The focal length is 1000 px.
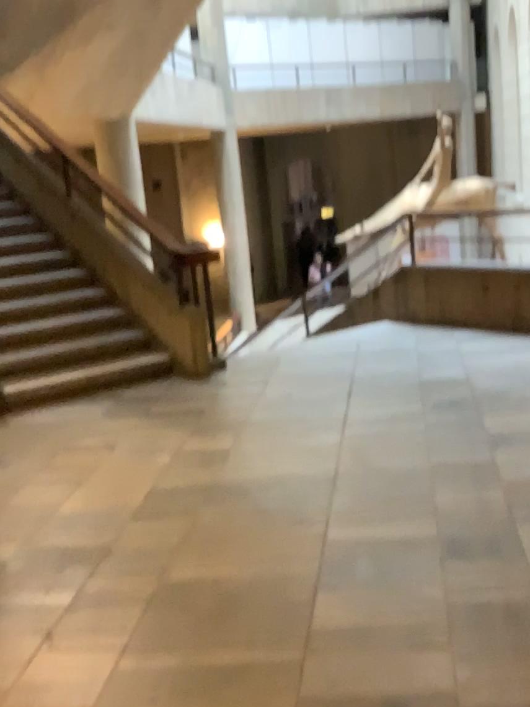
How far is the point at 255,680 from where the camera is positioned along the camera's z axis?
9.84 ft

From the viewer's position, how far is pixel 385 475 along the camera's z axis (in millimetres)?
4789

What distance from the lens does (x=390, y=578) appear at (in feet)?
11.9

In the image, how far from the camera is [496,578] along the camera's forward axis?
3522mm

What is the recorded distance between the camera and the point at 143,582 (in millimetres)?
3793

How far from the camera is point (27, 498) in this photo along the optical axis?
4.83 m

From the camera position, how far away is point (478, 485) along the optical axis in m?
4.52
